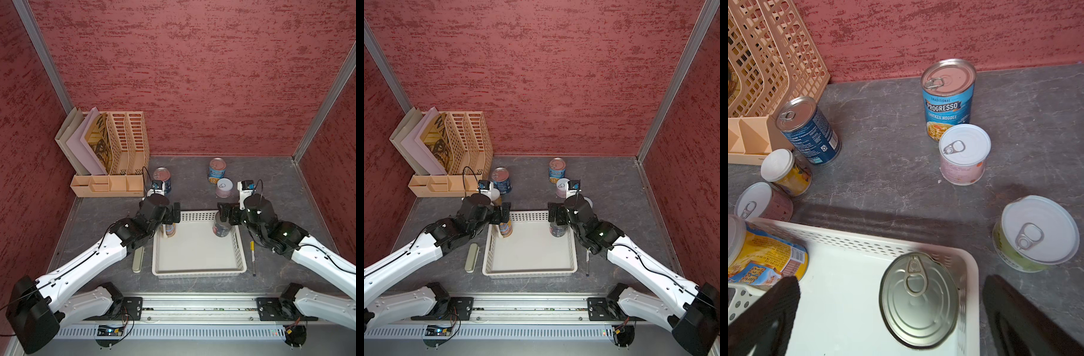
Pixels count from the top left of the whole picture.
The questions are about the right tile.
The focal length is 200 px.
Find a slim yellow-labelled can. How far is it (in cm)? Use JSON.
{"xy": [751, 250], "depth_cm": 24.0}
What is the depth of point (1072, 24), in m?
0.385
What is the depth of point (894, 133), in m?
0.441
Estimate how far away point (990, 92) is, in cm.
42.9
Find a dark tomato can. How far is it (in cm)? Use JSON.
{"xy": [919, 299], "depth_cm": 18.5}
